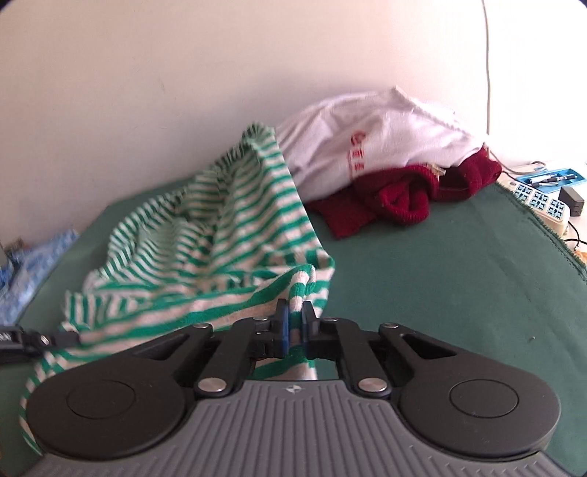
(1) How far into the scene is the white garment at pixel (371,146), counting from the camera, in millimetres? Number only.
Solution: 273
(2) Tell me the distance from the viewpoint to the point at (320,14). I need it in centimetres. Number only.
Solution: 39
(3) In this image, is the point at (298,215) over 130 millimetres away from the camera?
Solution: yes
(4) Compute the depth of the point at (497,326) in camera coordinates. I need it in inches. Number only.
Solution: 6
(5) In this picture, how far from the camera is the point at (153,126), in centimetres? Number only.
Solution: 50
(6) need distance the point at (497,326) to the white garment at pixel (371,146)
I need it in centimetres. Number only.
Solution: 21
